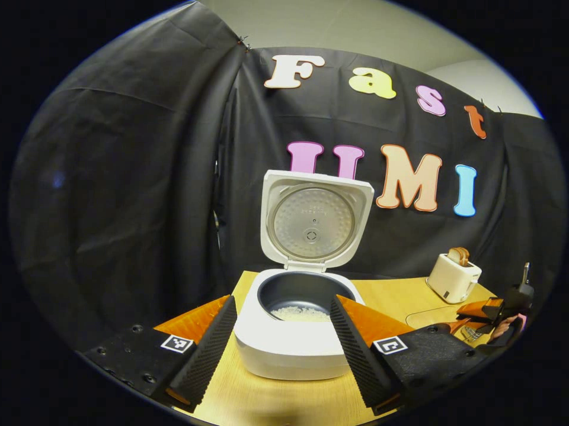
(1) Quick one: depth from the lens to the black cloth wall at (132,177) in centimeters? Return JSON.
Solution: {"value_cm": 32.8}
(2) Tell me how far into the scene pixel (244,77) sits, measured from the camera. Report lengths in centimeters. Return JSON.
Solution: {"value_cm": 65.0}
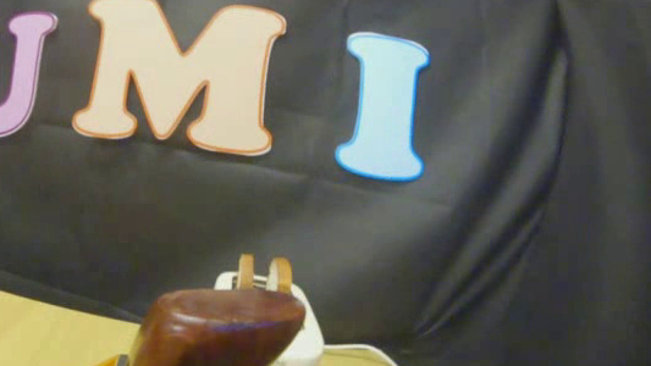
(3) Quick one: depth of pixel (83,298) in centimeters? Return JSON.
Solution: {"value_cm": 61.4}
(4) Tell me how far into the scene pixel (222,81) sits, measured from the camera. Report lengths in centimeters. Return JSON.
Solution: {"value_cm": 64.8}
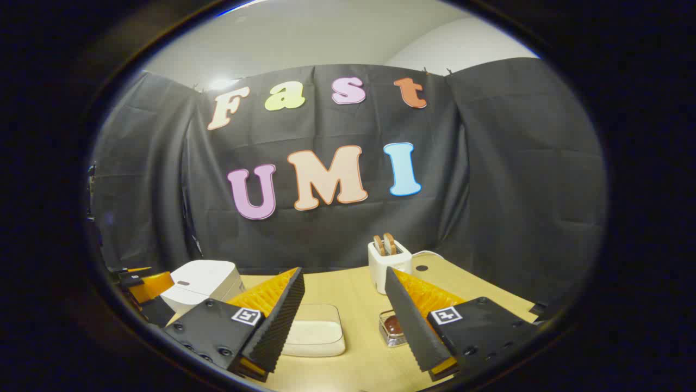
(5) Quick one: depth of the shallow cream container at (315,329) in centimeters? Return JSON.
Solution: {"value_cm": 34.4}
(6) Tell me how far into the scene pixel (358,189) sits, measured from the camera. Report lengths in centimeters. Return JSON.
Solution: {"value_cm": 83.9}
